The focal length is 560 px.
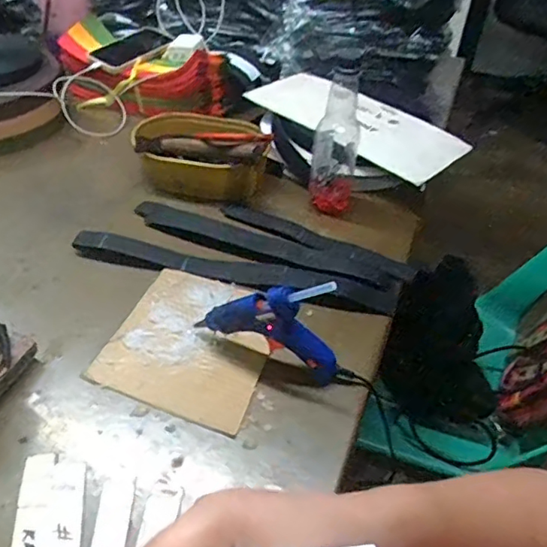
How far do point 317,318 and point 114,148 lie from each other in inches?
17.09

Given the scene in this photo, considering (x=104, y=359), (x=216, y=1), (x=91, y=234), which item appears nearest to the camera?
(x=104, y=359)

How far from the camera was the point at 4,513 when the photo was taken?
0.435 metres

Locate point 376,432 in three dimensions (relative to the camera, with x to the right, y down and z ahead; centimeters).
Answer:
(14.6, 22.5, 79.9)

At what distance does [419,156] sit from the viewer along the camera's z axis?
0.875m

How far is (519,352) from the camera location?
90.7cm

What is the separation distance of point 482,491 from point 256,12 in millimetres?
856

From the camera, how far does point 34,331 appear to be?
57.4 centimetres

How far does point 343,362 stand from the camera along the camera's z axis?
0.611 metres

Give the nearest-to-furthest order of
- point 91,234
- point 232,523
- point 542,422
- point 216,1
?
1. point 232,523
2. point 91,234
3. point 542,422
4. point 216,1

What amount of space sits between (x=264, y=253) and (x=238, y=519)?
46.8 cm

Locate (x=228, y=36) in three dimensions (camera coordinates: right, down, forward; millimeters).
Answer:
(-81, -419, 982)

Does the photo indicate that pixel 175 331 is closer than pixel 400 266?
Yes

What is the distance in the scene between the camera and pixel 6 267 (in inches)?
25.05

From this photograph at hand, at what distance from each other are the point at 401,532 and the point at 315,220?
1.723 ft

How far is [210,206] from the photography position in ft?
2.421

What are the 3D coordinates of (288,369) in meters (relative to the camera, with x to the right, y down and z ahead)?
(0.015, 0.095, 0.554)

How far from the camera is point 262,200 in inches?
30.09

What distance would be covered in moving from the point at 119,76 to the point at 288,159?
32.4cm

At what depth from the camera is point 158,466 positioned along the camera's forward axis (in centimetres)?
46.4

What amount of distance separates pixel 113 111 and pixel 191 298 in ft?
1.572

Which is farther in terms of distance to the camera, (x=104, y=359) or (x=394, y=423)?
(x=394, y=423)

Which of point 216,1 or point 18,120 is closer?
point 18,120
